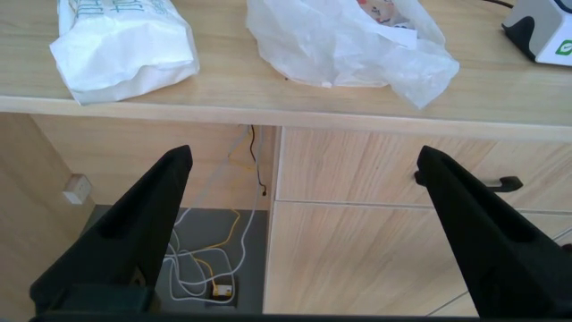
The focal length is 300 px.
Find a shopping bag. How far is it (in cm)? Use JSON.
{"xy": [348, 45], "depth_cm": 23.0}
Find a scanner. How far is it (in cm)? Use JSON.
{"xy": [545, 32], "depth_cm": 37.1}
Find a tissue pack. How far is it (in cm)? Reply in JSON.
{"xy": [125, 45], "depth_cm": 24.0}
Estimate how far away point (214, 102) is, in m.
0.279
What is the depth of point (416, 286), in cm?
62.5
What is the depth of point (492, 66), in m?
0.354
